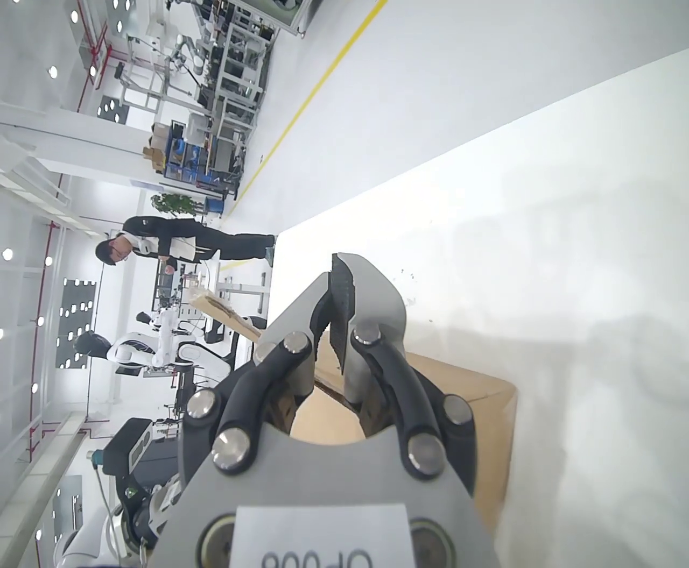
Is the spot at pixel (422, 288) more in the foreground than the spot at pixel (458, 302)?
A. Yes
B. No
B
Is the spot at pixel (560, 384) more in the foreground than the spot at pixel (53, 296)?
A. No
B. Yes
B
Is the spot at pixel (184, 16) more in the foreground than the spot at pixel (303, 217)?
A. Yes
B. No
B
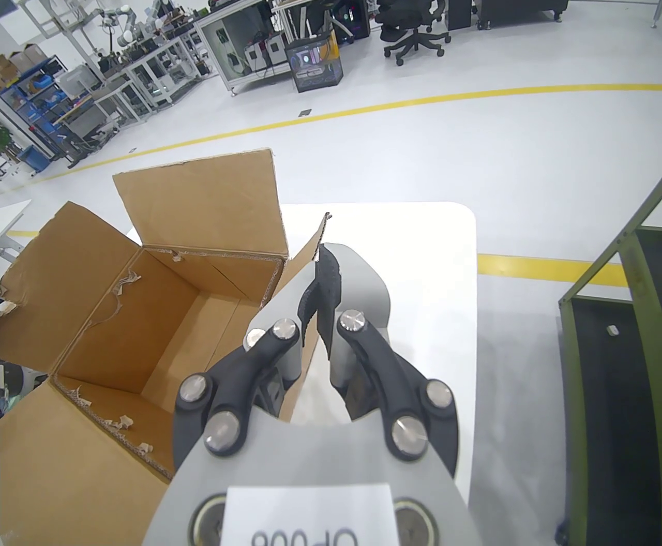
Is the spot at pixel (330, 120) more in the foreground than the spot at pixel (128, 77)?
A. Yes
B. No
A
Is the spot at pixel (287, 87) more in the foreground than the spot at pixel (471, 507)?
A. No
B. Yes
A
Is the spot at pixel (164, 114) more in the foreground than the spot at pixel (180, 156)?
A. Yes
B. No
B
